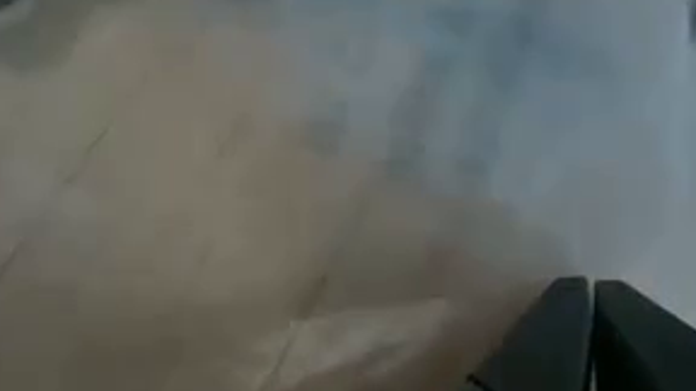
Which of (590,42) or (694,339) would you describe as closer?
(694,339)

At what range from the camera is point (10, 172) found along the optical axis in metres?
0.097

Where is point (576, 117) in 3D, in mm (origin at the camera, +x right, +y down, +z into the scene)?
(35, -12, 115)

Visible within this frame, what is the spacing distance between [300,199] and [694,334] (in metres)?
0.052

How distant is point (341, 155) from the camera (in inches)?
4.18

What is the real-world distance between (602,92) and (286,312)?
0.189ft

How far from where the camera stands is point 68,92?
0.326ft

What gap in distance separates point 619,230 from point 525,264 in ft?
0.055

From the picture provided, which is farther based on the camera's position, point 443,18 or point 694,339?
point 443,18

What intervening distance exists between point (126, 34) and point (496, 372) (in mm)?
62

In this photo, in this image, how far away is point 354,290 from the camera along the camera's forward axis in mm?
104

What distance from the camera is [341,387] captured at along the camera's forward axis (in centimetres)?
10.1

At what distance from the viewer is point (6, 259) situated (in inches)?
3.75

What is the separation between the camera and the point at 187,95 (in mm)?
103

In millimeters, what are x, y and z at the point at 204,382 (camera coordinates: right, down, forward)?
(-16, 22, 98)

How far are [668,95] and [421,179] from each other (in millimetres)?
45

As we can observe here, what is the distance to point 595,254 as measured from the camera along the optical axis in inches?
4.41

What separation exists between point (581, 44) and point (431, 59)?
25 mm

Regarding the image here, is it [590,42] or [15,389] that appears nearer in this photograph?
[15,389]

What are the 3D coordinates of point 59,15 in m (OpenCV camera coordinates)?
(-0.033, -0.021, 0.101)

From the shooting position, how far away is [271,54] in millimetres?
106
